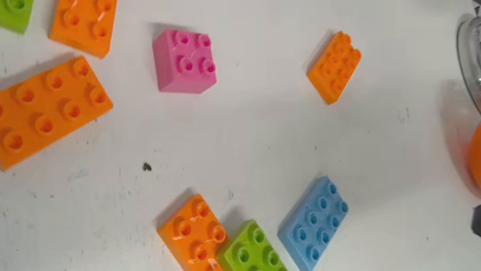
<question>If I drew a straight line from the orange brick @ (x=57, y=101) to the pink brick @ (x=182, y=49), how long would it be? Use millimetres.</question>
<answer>~83 mm</answer>
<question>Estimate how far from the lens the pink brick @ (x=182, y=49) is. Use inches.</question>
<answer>~10.6 in</answer>
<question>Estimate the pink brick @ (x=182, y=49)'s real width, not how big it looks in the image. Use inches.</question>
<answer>~1.4 in</answer>
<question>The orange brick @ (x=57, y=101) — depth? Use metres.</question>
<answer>~0.225 m</answer>
